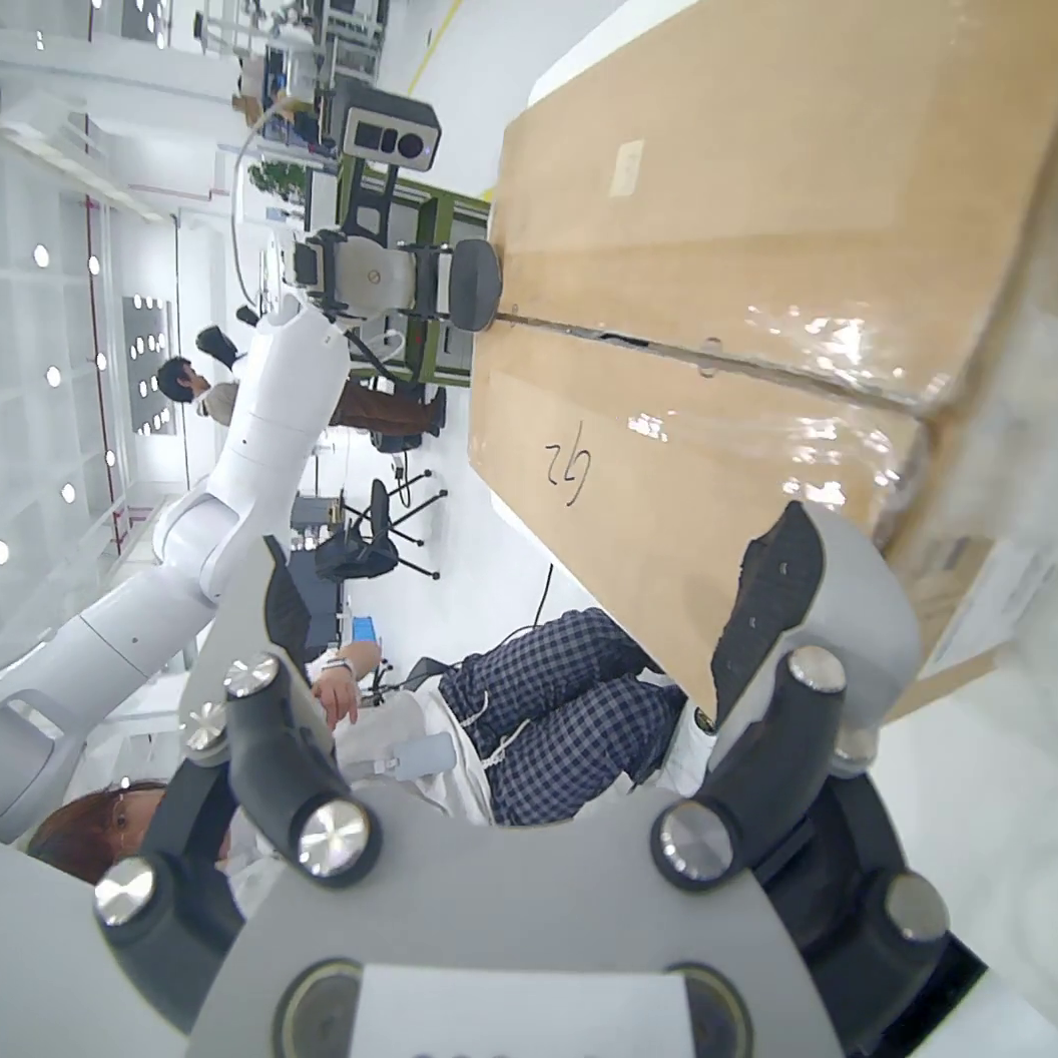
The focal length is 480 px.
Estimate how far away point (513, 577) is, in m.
2.202
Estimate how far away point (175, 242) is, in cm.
529.3
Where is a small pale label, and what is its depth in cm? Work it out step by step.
Position in the image: (629, 155)
Edge pixels: (621, 197), (632, 142)
Apparent size = sqrt((632 - 621)**2 + (197 - 142)**2) = 56 px
Actual size ~ 2.1 cm
Distance = focal length * actual size / apparent size = 480 * 2.1 / 56 = 18.0 cm
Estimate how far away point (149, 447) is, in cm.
556.6
